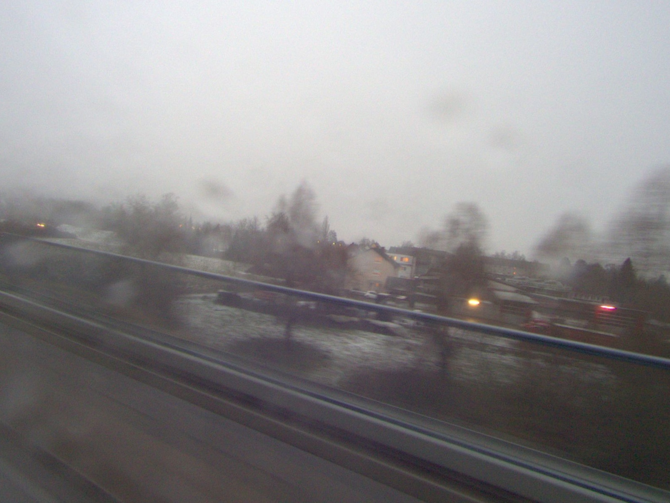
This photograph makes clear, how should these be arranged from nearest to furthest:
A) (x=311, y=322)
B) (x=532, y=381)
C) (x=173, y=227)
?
(x=311, y=322) < (x=532, y=381) < (x=173, y=227)

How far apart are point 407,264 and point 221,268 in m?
33.7

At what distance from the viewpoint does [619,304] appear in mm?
18942

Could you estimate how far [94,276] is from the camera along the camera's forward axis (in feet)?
17.7

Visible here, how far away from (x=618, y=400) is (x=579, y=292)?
5.62 meters

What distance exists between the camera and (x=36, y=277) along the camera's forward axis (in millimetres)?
6170

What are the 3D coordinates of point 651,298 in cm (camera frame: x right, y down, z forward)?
(1648, 236, 2240)

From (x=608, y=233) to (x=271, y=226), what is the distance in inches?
1110

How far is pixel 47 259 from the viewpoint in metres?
6.00

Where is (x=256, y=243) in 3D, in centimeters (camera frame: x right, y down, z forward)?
(-761, -77, 3958)

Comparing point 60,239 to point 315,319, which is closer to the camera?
point 315,319

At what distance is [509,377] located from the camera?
15293mm

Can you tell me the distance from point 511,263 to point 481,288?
4.30 ft

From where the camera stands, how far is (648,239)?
19.0m

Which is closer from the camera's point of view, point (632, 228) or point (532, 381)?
point (532, 381)

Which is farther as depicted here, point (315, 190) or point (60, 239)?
point (315, 190)

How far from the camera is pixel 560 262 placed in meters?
30.4

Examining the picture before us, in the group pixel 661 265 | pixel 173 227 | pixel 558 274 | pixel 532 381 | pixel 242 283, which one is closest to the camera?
pixel 242 283

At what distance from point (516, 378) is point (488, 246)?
70.4 feet

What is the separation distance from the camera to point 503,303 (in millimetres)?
14045

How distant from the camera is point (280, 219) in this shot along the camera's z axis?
40.4m

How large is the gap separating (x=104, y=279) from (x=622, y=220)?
79.4ft

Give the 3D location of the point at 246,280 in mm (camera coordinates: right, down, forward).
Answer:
(-879, 271, 4014)
